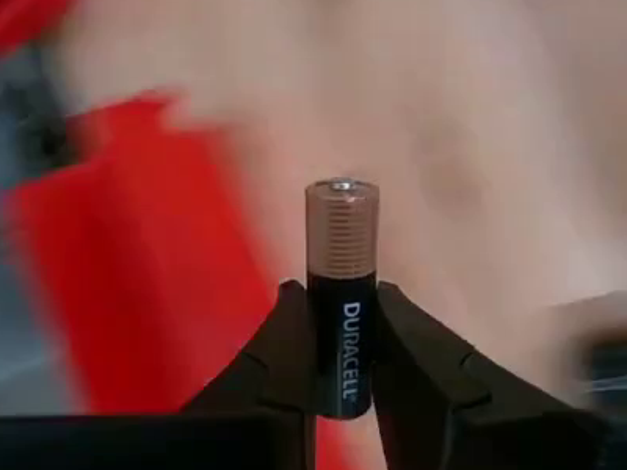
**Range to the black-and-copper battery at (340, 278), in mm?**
91 millimetres

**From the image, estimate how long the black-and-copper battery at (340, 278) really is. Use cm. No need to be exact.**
5 centimetres

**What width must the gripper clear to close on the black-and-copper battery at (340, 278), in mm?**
12 millimetres

